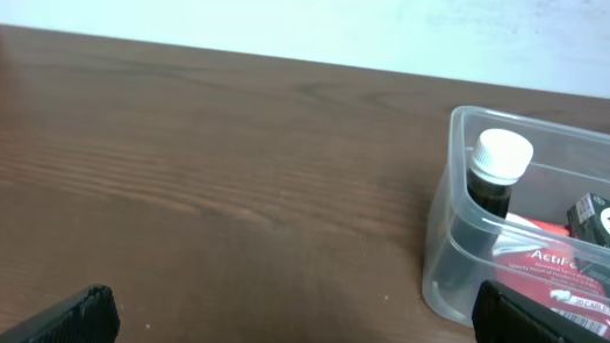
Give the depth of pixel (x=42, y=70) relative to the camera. 480 mm.
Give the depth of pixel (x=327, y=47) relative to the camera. 580 mm.
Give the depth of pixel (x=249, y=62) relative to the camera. 562 mm.
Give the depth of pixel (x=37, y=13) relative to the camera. 585 mm.
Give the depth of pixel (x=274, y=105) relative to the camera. 466 mm.
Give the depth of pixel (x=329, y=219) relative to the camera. 321 mm.
